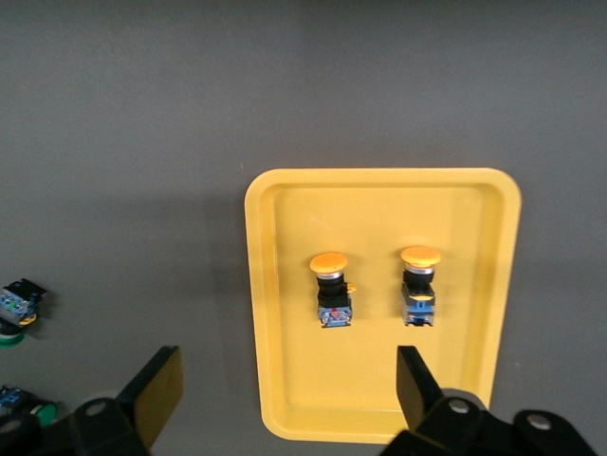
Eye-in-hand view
How much farther off is the spot at pixel (82, 283) than the yellow tray @ (379, 190) in millimeters? Format: JSON
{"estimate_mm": 66}
distance from camera to the spot at pixel (253, 145) in millimeters? Format: JSON
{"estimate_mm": 378}
How far off is the yellow tray @ (379, 190) from the spot at pixel (283, 417) in millimeters? Format: JSON
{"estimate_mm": 304}
Distance of the spot at pixel (432, 97) relative to the spot at pixel (253, 145) in millimeters? Format: JSON
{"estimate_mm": 182}
Checking: how far is the spot at pixel (82, 283) from the spot at pixel (482, 371) in millimeters? Format: JSON
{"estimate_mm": 479}
Is the spot at pixel (482, 371) nearer to the camera than the spot at pixel (432, 97), or the other way round? Format: JSON
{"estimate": "spot at pixel (432, 97)"}
what depth is the spot at pixel (264, 121) at
Report lengths in millimeters. Format: JSON
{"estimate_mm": 370}
So how far away from us is the spot at pixel (283, 417) in this picture in millimeters? Format: JSON
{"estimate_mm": 456}
